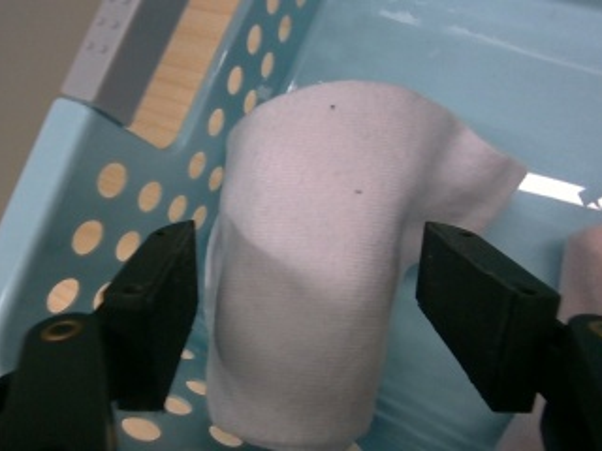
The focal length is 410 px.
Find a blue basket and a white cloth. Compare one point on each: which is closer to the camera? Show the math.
Blue basket: pixel (550, 70), depth ≈ 14.5 cm
White cloth: pixel (356, 162), depth ≈ 9.2 cm
Depths: 9.2 < 14.5
Answer: white cloth
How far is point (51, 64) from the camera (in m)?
0.160
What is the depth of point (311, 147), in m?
0.095
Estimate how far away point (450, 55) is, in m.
0.154
